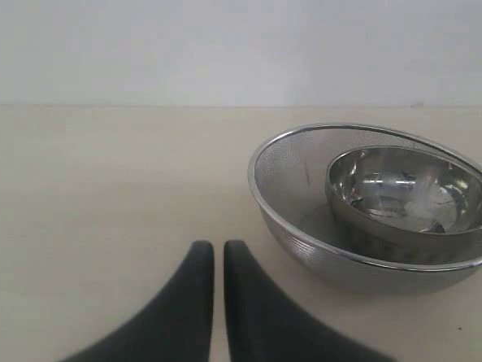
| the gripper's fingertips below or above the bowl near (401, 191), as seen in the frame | Below |
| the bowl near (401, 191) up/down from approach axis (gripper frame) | Down: 6.6 cm |
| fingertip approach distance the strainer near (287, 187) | 25.5 cm |
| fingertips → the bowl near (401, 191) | 28.9 cm |
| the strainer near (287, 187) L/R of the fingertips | Right |
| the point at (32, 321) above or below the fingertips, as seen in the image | Below |
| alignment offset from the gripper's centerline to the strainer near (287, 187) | Right: 6.3 cm / down: 7.2 cm |
